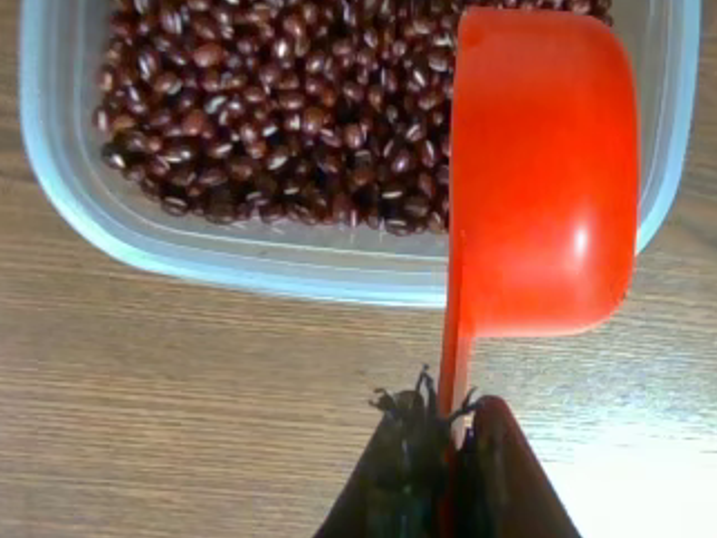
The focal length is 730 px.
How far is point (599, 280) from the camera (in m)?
0.099
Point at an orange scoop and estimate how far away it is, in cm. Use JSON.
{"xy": [543, 97], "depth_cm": 10.0}
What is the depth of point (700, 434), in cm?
26.5
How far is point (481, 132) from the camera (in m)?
0.099
